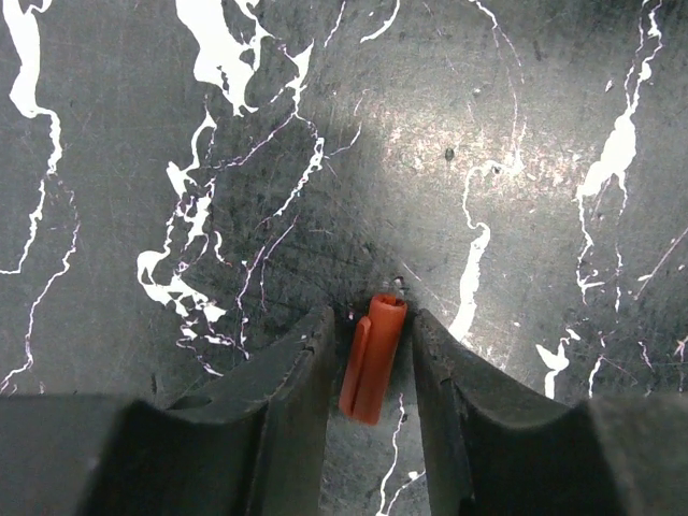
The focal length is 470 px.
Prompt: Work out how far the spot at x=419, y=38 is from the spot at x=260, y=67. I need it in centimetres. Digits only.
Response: 4.8

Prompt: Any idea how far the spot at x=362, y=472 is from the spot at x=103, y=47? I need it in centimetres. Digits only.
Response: 15.7

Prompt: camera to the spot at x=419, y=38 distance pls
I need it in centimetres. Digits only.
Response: 13.6

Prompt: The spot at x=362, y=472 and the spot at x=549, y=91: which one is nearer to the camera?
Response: spot at x=549, y=91

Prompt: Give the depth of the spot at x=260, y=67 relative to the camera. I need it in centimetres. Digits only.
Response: 13.8

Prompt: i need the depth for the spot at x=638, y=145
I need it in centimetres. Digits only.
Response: 14.1

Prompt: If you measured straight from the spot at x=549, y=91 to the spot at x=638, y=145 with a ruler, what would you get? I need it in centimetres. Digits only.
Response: 3.4

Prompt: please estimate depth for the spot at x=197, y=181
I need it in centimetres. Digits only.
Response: 14.4

